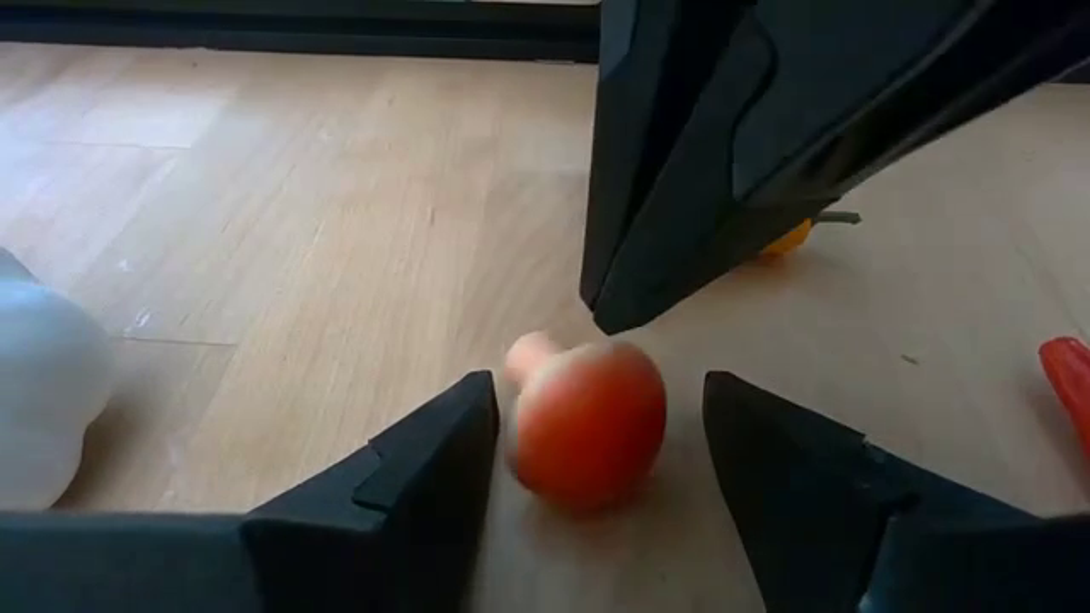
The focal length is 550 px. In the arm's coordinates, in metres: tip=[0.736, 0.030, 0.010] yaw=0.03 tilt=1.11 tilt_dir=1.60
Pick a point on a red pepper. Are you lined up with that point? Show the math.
Red pepper: at (1061, 348)
Spot straight below the gripper: (600, 408)
Error right in the image ~ 0.091 m
Error up in the image ~ 0.007 m
Image right, in the arm's axes = (cos(yaw), sin(yaw)) = (cos(0.03), sin(0.03)) = (1.000, 0.030)
Image up, in the arm's axes = (-sin(yaw), cos(yaw)) = (-0.030, 1.000)
Move = error right * image right + error up * image up = 0.091 * (1.000, 0.030) + 0.007 * (-0.030, 1.000) = (0.091, 0.010) m
New position = tip + move = (0.736, 0.030) + (0.091, 0.010) = (0.827, 0.040) m
Length of the move = sqrt(0.091**2 + 0.010**2) = 0.092 m
Lined up (within 0.02 m)? 0.092 >= 0.02, so no
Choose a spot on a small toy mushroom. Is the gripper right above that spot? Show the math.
Small toy mushroom: at (588, 428)
Spot straight below the gripper: (600, 408)
Error right in the image ~ -0.004 m
Error up in the image ~ -0.018 m
Image right, in the arm's axes = (cos(yaw), sin(yaw)) = (cos(0.03), sin(0.03)) = (1.000, 0.030)
Image up, in the arm's axes = (-sin(yaw), cos(yaw)) = (-0.030, 1.000)
Move = error right * image right + error up * image up = -0.004 * (1.000, 0.030) + (-0.018) * (-0.030, 1.000) = (-0.003, -0.018) m
New position = tip + move = (0.736, 0.030) + (-0.003, -0.018) = (0.733, 0.012) m
Length of the move = sqrt((-0.003)**2 + (-0.018)**2) = 0.018 m
Lined up (within 0.02 m)? 0.018 < 0.02, so yes
